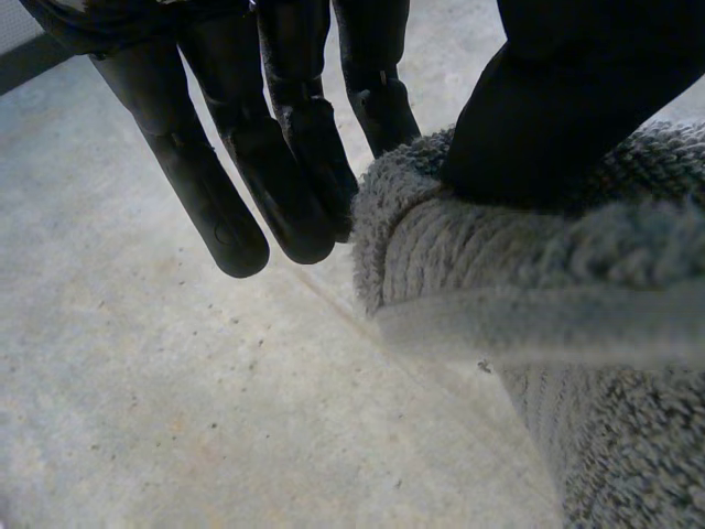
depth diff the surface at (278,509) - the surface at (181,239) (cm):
-23.1
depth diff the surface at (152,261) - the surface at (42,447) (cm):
14.7
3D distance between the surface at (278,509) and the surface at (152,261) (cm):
49.1
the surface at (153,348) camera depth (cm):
72.6
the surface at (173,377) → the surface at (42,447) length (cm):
21.7
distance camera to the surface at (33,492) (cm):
63.4
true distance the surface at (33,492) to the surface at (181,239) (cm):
45.4
